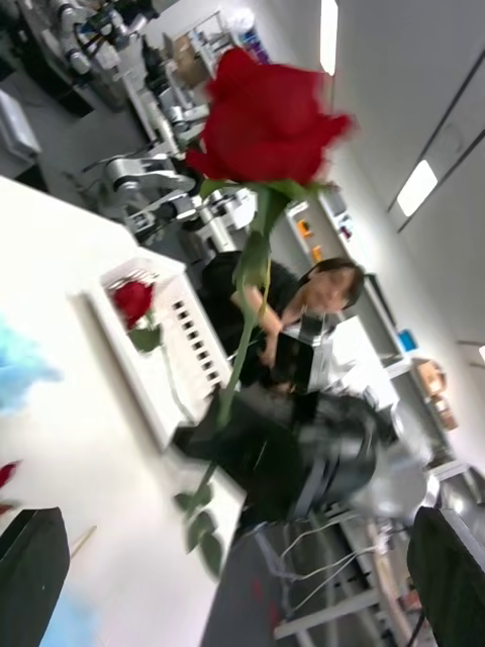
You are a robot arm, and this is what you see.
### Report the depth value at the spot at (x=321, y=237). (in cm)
Approximately 583.2 centimetres.

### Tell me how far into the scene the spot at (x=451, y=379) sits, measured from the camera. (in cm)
Approximately 548.1 centimetres.

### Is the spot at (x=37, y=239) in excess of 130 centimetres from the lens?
No.

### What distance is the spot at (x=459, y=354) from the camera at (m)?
Approximately 5.463 metres.

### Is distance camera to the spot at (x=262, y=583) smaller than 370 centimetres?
Yes.

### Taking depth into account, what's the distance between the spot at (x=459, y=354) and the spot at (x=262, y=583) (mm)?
Approximately 4224 millimetres.

